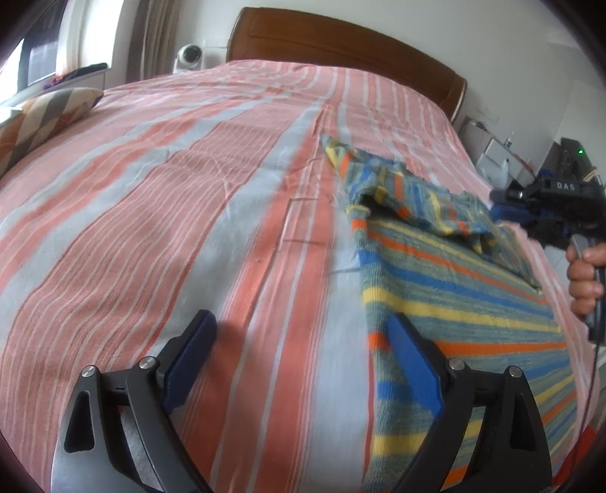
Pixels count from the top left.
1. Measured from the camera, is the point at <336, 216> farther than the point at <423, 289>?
Yep
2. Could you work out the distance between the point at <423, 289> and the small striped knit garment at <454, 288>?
About 39 mm
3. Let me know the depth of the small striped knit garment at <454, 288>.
About 159 mm
